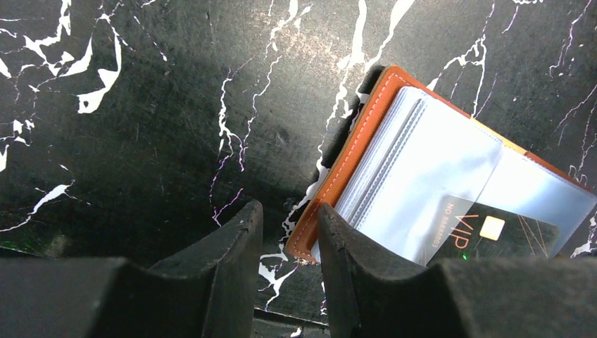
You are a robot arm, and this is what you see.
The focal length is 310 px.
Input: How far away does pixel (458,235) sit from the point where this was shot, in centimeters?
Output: 16.3 cm
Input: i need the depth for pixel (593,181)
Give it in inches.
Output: 7.6 in
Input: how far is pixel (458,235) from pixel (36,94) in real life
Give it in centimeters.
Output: 20.5 cm
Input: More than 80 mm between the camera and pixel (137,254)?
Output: yes
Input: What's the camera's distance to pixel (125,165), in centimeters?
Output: 13.2 cm
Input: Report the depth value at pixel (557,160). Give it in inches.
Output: 7.1 in
